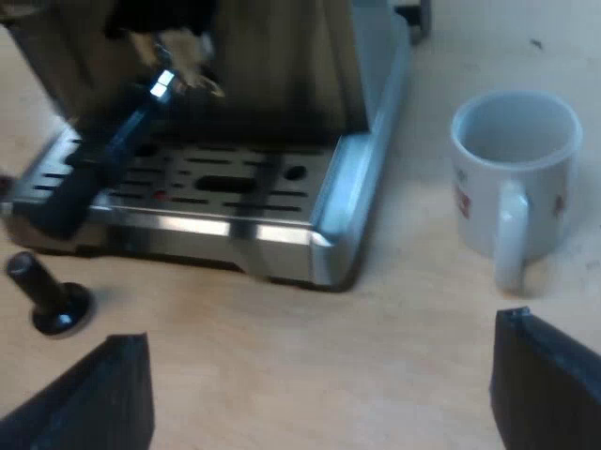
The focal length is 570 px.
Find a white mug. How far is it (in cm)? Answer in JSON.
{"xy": [512, 178], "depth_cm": 36.8}
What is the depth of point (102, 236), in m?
0.486
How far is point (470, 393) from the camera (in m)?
0.373
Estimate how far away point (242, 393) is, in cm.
40.5
